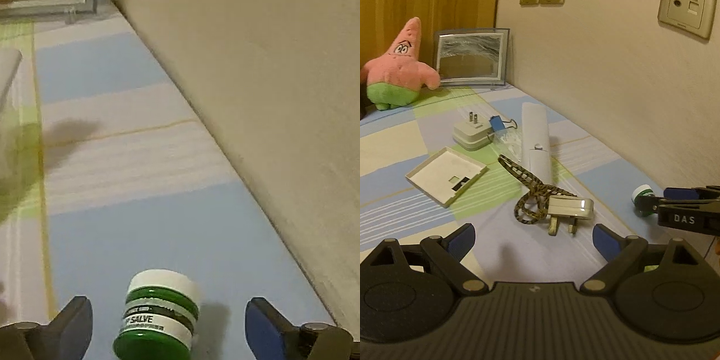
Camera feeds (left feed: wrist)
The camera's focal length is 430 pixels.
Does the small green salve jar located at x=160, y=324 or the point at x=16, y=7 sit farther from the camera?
point at x=16, y=7

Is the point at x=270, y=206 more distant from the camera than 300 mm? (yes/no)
No

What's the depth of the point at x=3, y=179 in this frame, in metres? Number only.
0.27

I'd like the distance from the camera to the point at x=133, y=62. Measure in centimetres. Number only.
41

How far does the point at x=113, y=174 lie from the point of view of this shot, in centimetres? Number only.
27

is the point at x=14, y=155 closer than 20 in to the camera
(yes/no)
Yes

